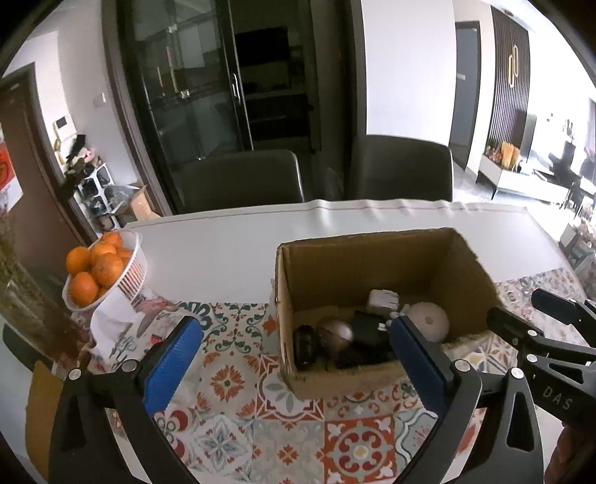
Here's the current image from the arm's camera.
Seen from the camera, the white table at (x=224, y=252) lies at a depth of 489mm.
Looking through the camera, the white charger at (x=384, y=300) is about 307mm away.
The 3D distance between the open cardboard box at (x=373, y=260) and pixel (x=370, y=194) comes to 525mm.
The vector from the white table at (x=224, y=252) to the black mouse at (x=304, y=344) has a length of 301mm.
The black block at (x=367, y=328) sits 299mm from the camera.
Measured from the camera, the farther of pixel (x=187, y=403) and pixel (x=398, y=416) is pixel (x=187, y=403).
